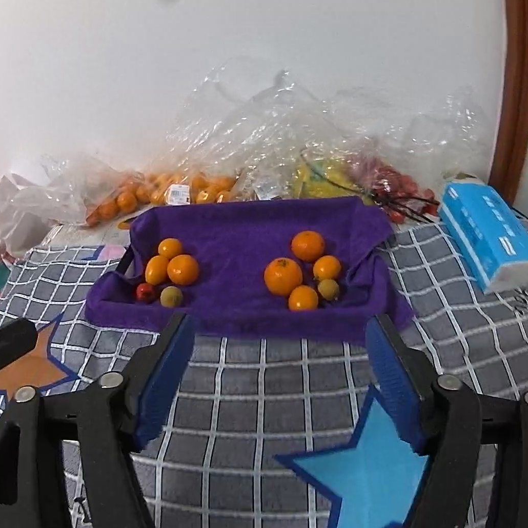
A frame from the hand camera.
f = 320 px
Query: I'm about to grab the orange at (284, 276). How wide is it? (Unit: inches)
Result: 1.7 inches
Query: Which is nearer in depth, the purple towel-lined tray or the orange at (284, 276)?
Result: The orange
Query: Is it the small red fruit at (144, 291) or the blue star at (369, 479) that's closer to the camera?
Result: The blue star
